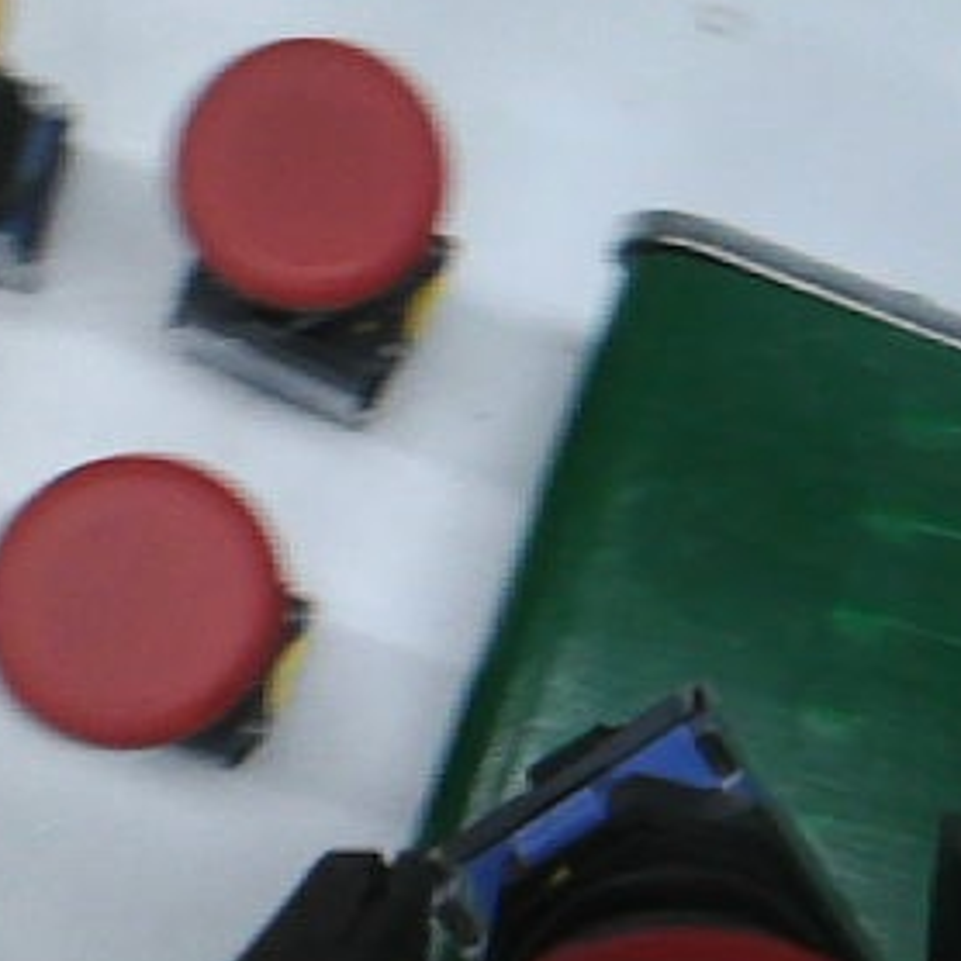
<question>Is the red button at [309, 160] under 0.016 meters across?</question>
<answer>No</answer>
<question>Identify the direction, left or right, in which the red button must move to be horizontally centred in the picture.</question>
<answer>right</answer>
